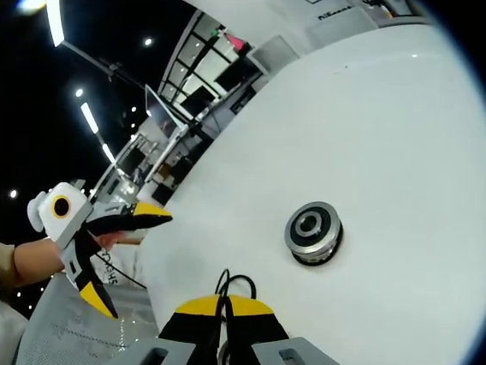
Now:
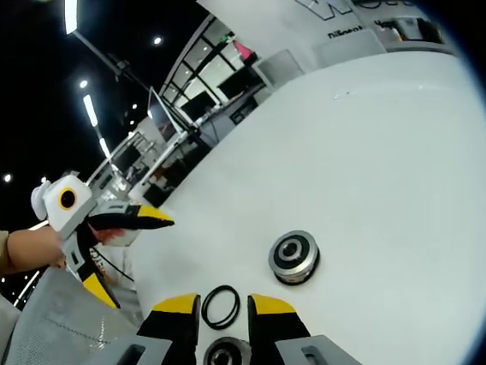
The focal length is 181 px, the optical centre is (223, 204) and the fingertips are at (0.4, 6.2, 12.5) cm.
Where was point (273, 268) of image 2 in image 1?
[290, 247]
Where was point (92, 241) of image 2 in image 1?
[94, 247]
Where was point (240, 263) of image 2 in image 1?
[254, 247]
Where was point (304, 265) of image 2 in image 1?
[326, 240]
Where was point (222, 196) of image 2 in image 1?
[228, 182]
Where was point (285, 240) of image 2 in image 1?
[301, 213]
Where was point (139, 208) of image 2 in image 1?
[135, 207]
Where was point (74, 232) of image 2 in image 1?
[72, 240]
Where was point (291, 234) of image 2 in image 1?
[307, 206]
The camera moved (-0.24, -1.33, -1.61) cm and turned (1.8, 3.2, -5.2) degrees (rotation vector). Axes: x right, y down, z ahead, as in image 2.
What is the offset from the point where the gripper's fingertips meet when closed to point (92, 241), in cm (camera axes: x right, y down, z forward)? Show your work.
Same point in image 1: (94, 247)
Lens distortion: too large to triangulate
Depth ≈ 23.0 cm
Right of the camera ≈ -20.8 cm
Down from the camera ≈ 5.8 cm
From the fingertips = (right, down, depth) − fingertips = (-20.8, 5.8, 23.0) − (0.4, 6.2, 12.5) = (-21.2, -0.4, 10.5) cm
Between the fingers? no
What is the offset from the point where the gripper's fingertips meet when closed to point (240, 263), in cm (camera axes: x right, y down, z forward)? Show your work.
Same point in image 1: (254, 247)
Lens distortion: small
Without the rotation = (254, 247) rotated by (-1.8, -3.2, 5.2) degrees = (240, 255)
Parallax in y = 255 − 263 = -8 px, too small to triangulate
Depth ≈ 18.8 cm
Right of the camera ≈ 1.9 cm
Down from the camera ≈ 6.3 cm
From the fingertips = (right, down, depth) − fingertips = (1.9, 6.3, 18.8) − (0.4, 6.2, 12.5) = (1.5, 0.1, 6.3) cm
Between the fingers? no
